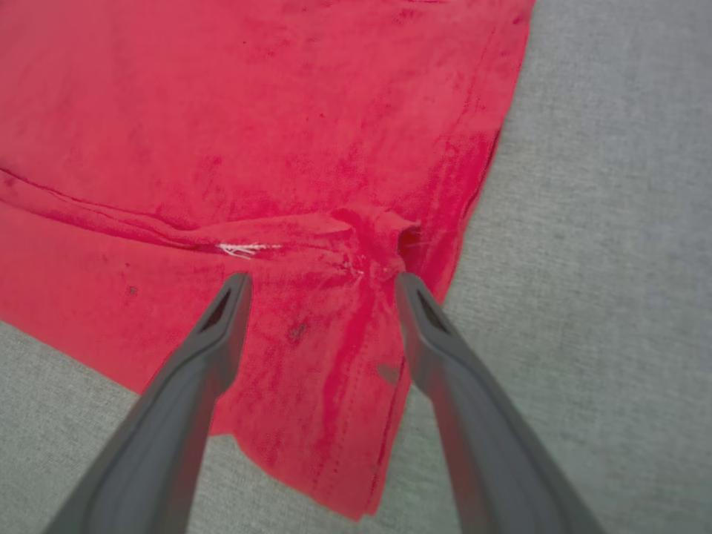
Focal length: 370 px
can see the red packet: false
